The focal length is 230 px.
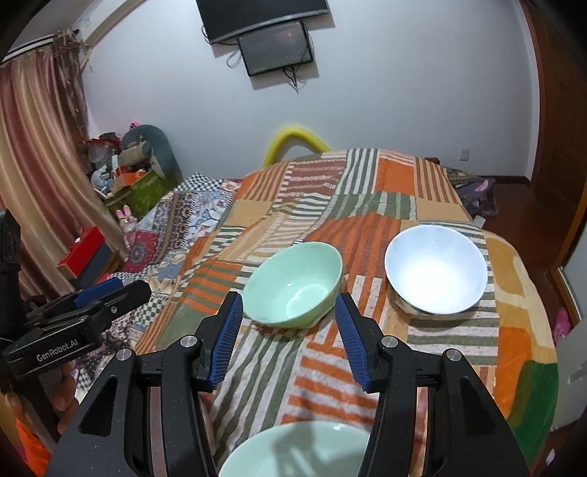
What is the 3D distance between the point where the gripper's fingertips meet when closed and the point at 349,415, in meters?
0.162

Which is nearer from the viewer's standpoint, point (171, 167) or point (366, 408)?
point (366, 408)

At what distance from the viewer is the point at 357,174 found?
60.8cm

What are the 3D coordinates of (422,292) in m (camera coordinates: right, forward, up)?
(0.183, 0.264, -0.066)

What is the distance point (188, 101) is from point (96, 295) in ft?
5.180

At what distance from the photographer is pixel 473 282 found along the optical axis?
8.34 inches

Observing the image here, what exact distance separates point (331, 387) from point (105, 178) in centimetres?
193.5

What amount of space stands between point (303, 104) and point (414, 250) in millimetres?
1280

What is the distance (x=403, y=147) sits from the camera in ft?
4.276

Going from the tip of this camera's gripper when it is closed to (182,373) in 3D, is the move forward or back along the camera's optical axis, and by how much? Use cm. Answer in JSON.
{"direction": "back", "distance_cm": 6.7}

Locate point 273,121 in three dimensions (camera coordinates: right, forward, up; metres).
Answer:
(-0.090, 1.318, 0.794)

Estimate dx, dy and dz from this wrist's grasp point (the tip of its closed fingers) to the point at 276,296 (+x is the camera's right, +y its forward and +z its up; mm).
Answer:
(-17, 203, -42)

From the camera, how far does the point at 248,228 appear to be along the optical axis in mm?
575

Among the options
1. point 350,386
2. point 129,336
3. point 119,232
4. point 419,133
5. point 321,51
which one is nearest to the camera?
point 350,386

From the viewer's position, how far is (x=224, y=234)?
0.622 metres

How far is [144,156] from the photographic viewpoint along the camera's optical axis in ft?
4.329

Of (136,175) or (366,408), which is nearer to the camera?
(366,408)

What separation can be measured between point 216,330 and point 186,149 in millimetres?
1747

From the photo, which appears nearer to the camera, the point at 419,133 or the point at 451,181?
the point at 451,181

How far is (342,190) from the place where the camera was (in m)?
0.585

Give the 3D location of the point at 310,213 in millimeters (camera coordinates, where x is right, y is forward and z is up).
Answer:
(56, 540, 72)

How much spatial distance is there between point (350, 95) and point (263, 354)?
56.23 inches

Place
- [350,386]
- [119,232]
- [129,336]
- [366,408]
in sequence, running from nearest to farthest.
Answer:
1. [366,408]
2. [350,386]
3. [129,336]
4. [119,232]

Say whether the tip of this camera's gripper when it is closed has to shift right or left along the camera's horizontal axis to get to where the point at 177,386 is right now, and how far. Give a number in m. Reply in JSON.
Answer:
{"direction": "left", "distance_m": 0.036}

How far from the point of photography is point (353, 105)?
3.858 feet

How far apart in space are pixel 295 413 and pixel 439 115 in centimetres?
170.6

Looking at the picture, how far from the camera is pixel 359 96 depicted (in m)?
1.131
